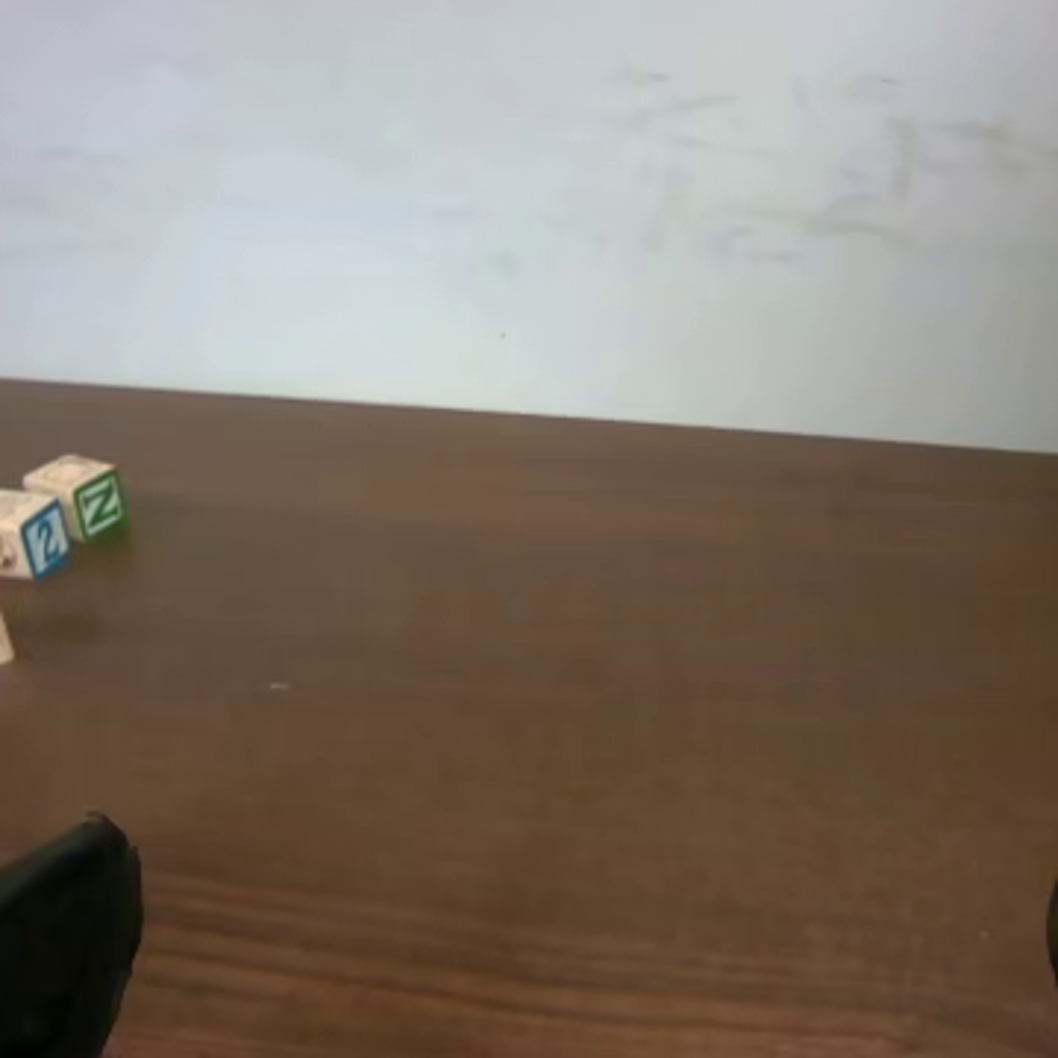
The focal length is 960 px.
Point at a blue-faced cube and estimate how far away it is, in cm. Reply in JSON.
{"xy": [16, 542], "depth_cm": 41.9}
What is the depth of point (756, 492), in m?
0.55
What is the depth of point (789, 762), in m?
0.35
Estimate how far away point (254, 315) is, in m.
0.61
